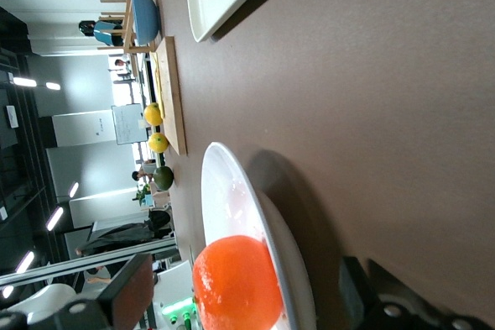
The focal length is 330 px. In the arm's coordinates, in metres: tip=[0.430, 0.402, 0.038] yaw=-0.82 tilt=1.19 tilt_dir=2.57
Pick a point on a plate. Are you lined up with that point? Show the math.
Plate: at (289, 279)
Where the gripper would land if lowered straight down: (295, 250)
Offset right in the picture: about 0.018 m
Offset up in the picture: about 0.001 m
Picture right, in the arm's axes = (cos(yaw), sin(yaw)) = (cos(-0.82), sin(-0.82)) = (0.682, -0.731)
Picture up, in the arm's axes = (-sin(yaw), cos(yaw)) = (0.731, 0.682)
Move = offset right * picture right + offset up * picture up = 0.018 * (0.682, -0.731) + 0.001 * (0.731, 0.682) = (0.013, -0.012) m
New position = tip + move = (0.430, 0.402) + (0.013, -0.012) = (0.443, 0.390) m
Length of the move = sqrt(0.013^2 + (-0.012)^2) = 0.018 m
Lined up (within 0.02 m)? 0.018 < 0.02, so yes
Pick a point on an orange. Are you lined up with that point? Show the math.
Orange: at (237, 287)
Where the gripper would land if lowered straight down: (295, 250)
Offset right in the picture: about -0.030 m
Offset up in the picture: about -0.043 m
Picture right, in the arm's axes = (cos(yaw), sin(yaw)) = (cos(-0.82), sin(-0.82)) = (0.682, -0.731)
Picture up, in the arm's axes = (-sin(yaw), cos(yaw)) = (0.731, 0.682)
Move = offset right * picture right + offset up * picture up = -0.030 * (0.682, -0.731) + (-0.043) * (0.731, 0.682) = (-0.052, -0.007) m
New position = tip + move = (0.430, 0.402) + (-0.052, -0.007) = (0.378, 0.395) m
Length of the move = sqrt((-0.052)^2 + (-0.007)^2) = 0.052 m
Lined up (within 0.02 m)? 0.052 >= 0.02, so no
